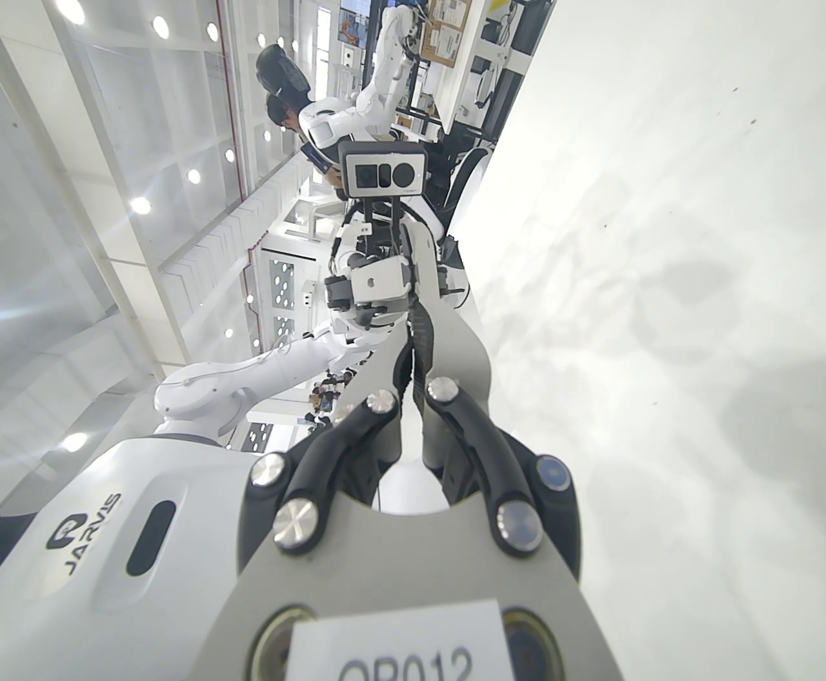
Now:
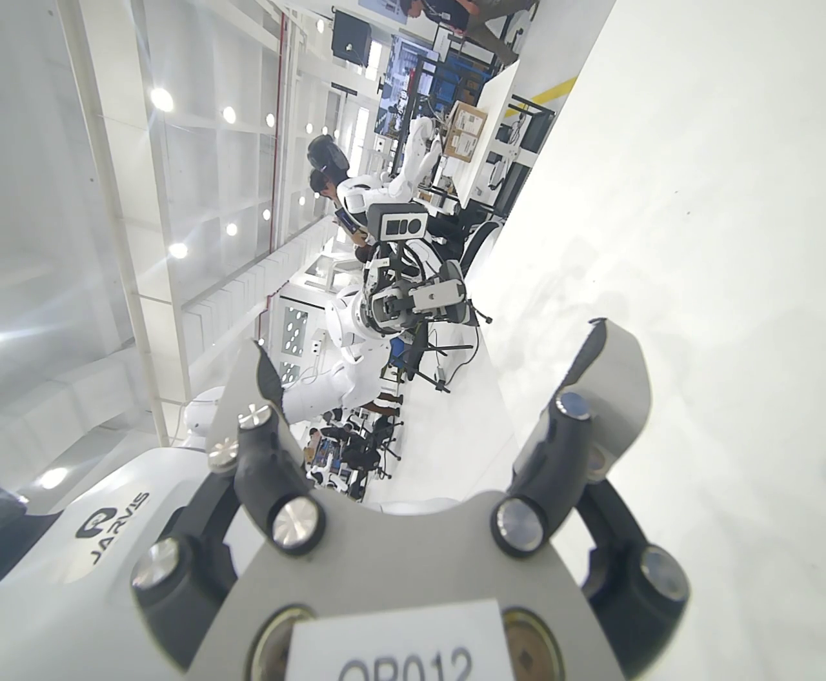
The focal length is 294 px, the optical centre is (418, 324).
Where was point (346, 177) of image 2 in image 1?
[307, 101]
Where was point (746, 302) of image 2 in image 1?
out of view
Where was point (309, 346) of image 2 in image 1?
[300, 299]
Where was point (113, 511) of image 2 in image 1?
[84, 517]
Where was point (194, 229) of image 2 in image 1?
[153, 180]
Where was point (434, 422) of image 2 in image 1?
hidden
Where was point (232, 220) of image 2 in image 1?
[193, 165]
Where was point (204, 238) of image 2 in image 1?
[166, 189]
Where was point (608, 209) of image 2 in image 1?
[623, 126]
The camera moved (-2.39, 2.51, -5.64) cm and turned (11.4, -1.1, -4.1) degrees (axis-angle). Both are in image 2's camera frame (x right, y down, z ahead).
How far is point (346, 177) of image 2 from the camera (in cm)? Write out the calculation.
Same point in image 1: (307, 101)
Lens distortion: small
With the camera's turn undone = (307, 101) rotated by (-11.4, 1.1, 4.1) degrees = (338, 177)
Disparity in x = 338 - 346 = -8 px, too small to triangulate
Estimated depth: about 168.6 cm
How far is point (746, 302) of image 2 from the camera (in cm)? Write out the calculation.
Same point in image 1: out of view, so can't triangulate
Estimated depth: about 17.3 cm
